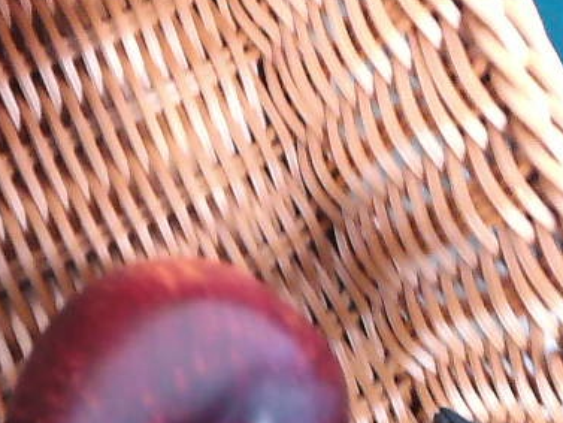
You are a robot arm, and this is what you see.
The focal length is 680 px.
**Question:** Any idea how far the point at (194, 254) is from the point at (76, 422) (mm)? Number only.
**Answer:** 69

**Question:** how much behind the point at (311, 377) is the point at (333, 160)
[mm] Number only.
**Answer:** 53

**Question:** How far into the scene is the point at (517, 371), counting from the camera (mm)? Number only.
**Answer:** 146

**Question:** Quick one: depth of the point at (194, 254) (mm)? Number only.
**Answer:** 163

